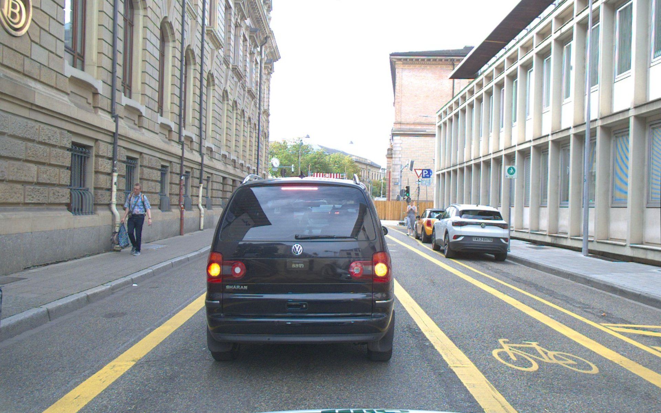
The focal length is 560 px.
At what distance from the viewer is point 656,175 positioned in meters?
15.3

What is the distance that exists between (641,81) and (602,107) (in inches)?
78.6

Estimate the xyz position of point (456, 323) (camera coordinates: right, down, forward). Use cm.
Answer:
(159, 151, 733)

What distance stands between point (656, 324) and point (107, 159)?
12.7m

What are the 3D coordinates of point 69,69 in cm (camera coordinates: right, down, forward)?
(-590, -282, 1231)

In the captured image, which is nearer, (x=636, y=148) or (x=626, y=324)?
(x=626, y=324)

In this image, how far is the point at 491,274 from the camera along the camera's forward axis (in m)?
13.0

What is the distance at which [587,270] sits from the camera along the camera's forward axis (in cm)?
1338

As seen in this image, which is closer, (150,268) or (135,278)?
(135,278)

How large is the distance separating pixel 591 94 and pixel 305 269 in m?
17.4

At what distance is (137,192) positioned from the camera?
14160 mm

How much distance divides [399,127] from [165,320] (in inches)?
2320

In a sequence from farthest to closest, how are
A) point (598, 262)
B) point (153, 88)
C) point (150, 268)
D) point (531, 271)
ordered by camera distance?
point (153, 88)
point (598, 262)
point (531, 271)
point (150, 268)

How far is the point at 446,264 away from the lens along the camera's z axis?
48.6 ft

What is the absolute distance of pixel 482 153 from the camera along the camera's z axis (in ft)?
103

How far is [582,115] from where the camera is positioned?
19.5 meters

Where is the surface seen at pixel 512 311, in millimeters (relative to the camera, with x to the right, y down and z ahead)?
(2656, 1550, 8354)

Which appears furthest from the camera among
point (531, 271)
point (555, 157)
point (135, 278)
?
point (555, 157)

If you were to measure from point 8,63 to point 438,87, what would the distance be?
2294 inches

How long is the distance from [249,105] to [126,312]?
34650 mm

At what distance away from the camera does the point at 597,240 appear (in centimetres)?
1760

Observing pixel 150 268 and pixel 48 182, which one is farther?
pixel 150 268

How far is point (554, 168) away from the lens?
70.4 ft
